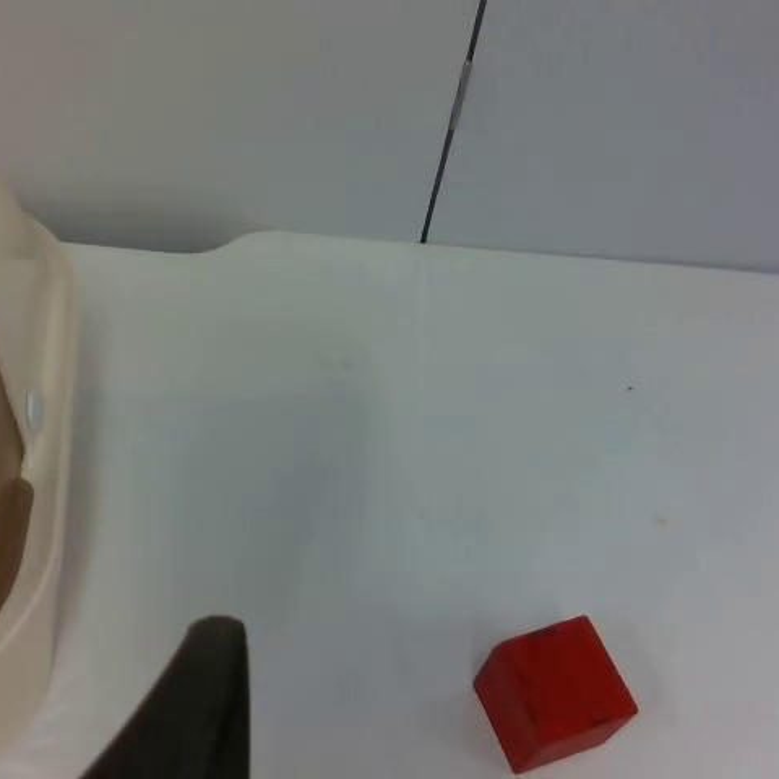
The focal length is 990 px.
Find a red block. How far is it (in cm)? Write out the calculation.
Pixel: (554, 693)
Opposite edges: (488, 721), (614, 664)
Size in pixels = sqrt((614 - 488)**2 + (721 - 664)**2) = 138 px
True size ~ 6.9 cm
Depth = focal length * true size / size in pixels = 990 * 6.9 / 138 = 49.5 cm
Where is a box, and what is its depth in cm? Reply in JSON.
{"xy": [43, 408], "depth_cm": 40.1}
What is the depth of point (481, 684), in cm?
49.6
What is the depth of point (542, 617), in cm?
53.2
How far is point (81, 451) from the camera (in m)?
0.57
